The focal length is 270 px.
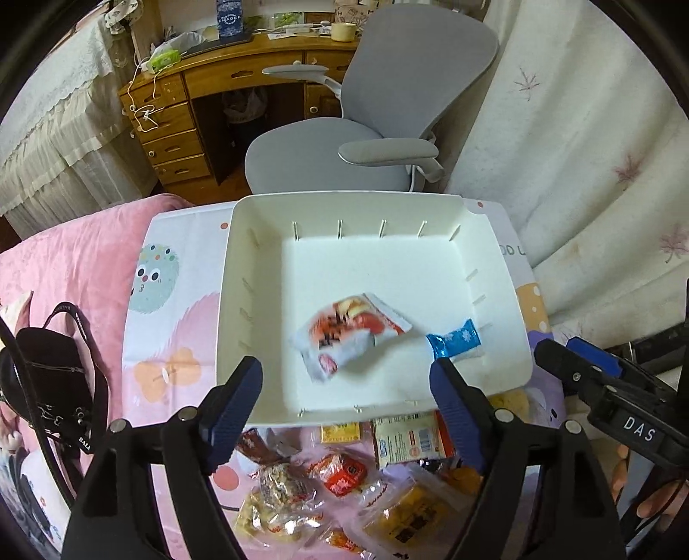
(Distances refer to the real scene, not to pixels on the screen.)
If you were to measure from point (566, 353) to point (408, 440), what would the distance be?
0.183 meters

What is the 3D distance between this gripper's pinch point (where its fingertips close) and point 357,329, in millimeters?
127

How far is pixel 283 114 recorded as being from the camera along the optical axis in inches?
49.16

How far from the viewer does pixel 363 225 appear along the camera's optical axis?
35.4cm

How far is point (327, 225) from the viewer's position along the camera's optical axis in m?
0.348

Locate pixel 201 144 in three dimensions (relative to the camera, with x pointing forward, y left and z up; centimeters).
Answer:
(98.0, 67.0, 69.6)

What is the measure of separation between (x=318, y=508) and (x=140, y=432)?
23.6 cm

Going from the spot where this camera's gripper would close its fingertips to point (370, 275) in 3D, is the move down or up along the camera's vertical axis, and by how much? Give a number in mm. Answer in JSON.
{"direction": "up", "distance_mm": 58}

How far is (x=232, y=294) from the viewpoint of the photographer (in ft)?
0.852

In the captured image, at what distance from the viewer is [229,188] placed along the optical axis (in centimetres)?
124.5

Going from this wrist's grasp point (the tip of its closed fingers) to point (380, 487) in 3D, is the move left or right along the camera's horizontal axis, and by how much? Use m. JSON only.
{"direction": "right", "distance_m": 0.040}

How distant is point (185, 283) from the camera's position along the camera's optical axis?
329 millimetres

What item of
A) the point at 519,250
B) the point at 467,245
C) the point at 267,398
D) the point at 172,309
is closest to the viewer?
the point at 267,398

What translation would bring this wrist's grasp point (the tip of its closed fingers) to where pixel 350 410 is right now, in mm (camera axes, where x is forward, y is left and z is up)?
(141, -8, -95)

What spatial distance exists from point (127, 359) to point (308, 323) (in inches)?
10.90

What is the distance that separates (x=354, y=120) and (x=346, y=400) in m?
0.912

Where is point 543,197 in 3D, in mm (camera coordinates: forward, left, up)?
(346, -350, 167)

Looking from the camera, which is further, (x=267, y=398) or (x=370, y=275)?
(x=370, y=275)

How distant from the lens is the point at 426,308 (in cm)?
33.8

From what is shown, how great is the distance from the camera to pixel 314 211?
32.0 cm

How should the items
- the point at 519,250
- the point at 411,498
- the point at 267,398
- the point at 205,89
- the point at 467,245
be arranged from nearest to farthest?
1. the point at 411,498
2. the point at 267,398
3. the point at 467,245
4. the point at 519,250
5. the point at 205,89

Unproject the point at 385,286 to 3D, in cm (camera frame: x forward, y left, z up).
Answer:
(34.7, -5.5, 0.8)

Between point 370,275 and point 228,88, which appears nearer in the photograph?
point 370,275

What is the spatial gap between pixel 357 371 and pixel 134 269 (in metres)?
0.531

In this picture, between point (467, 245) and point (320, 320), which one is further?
point (467, 245)

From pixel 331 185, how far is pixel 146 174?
1.161 meters

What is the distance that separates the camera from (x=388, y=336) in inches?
10.10
